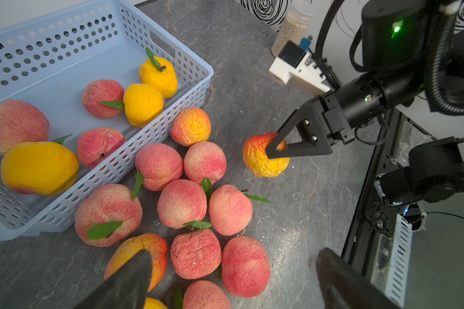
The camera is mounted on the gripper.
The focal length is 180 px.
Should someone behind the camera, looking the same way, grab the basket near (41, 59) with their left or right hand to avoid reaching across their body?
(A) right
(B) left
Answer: (B)
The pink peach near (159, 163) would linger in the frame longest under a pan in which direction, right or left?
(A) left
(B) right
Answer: (A)
